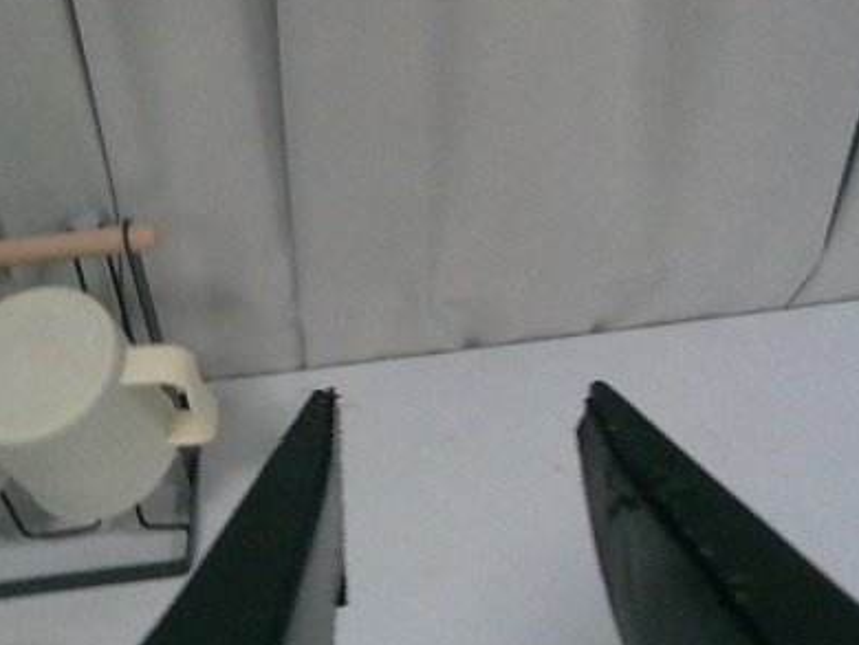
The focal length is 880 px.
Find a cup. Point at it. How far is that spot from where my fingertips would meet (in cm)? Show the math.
Where the fingertips would meet: at (417, 403), depth ≈ 10.0 cm
Cup: at (67, 403), depth ≈ 34.5 cm
Ahead = object depth - fingertip depth = 34.5 - 10.0 = 24.5 cm
Right of the fingertips ≈ -11.9 cm
Down from the fingertips ≈ 5.6 cm
Total distance = √(ahead² + right² + down²) = √(24.5² + (-11.9)² + 5.6²) = 27.8 cm
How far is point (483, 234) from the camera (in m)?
0.484
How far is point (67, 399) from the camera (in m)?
0.346
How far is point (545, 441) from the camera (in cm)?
49.3
